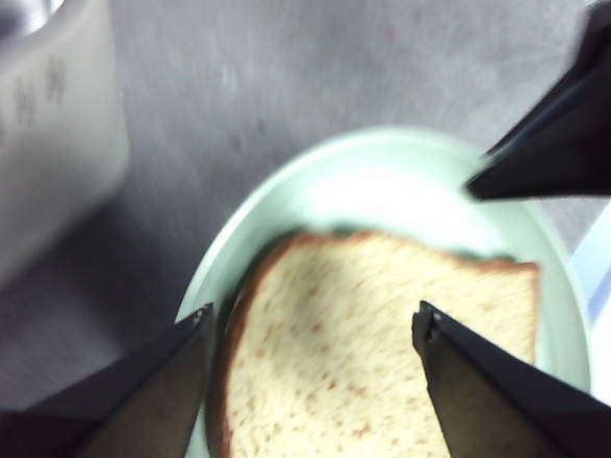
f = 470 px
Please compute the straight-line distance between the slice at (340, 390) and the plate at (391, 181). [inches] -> 3.9 inches
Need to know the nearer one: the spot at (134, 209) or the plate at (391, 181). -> The plate at (391, 181)
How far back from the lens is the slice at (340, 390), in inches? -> 8.0 inches
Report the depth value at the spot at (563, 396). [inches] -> 3.2 inches
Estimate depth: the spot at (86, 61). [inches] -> 7.2 inches
